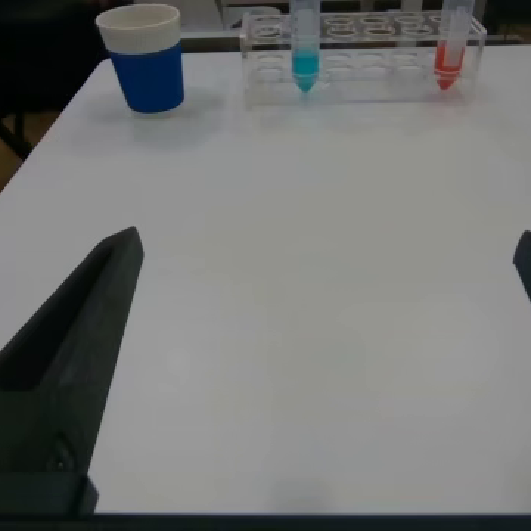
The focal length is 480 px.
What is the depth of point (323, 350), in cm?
27.3
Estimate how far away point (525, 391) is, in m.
0.250
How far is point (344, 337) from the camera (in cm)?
27.9
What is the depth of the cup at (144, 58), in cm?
43.8
